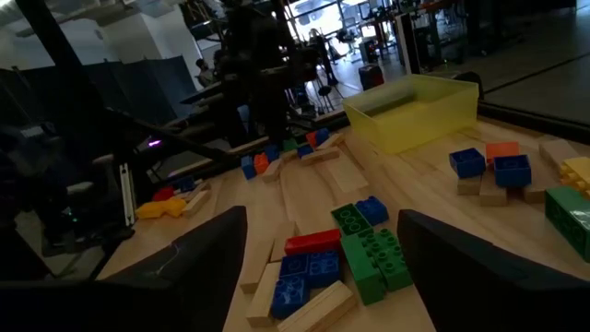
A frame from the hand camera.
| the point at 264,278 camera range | 330 mm |
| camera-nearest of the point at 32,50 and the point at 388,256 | the point at 388,256 |
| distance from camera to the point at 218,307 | 80 mm |
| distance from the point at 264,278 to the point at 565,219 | 289 mm |
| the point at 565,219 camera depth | 259 mm |
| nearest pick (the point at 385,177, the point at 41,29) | the point at 385,177 |
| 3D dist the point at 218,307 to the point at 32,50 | 4514 mm |
